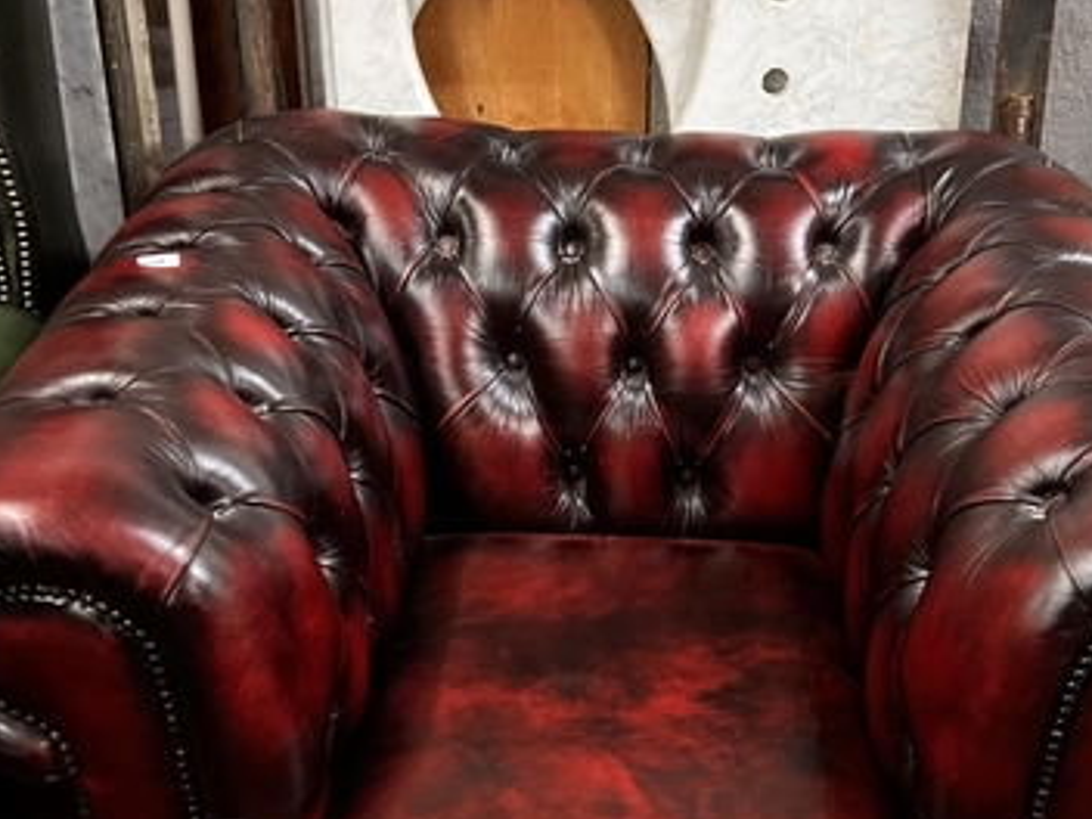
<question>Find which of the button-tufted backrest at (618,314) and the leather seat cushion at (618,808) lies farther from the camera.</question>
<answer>The button-tufted backrest.</answer>
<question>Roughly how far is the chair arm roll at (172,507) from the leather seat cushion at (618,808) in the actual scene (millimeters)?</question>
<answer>485 mm.</answer>
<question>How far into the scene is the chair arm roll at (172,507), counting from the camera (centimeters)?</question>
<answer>201.4 cm.</answer>
